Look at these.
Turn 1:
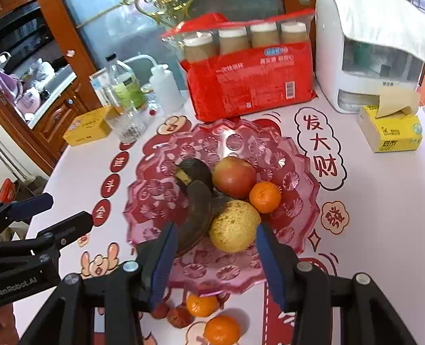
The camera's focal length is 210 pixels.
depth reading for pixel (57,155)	45.0 inches
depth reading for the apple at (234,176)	11.6 inches
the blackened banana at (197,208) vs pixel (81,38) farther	pixel (81,38)
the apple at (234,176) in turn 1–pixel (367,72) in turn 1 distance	13.7 inches
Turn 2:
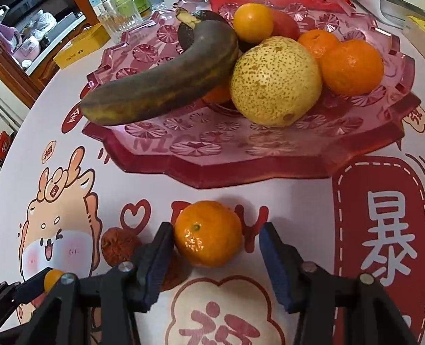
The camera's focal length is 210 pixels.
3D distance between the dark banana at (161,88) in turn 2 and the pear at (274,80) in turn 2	2.5 inches
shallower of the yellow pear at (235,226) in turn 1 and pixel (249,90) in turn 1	the yellow pear at (235,226) in turn 1
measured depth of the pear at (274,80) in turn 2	4.2 inches
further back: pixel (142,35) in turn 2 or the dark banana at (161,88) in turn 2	pixel (142,35) in turn 2
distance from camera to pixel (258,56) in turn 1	13.7 inches
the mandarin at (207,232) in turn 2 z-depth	4.1 inches
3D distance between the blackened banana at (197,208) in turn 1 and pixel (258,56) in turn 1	11.9 inches
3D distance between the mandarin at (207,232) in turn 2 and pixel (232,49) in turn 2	4.5 inches
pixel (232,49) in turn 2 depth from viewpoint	4.7 inches
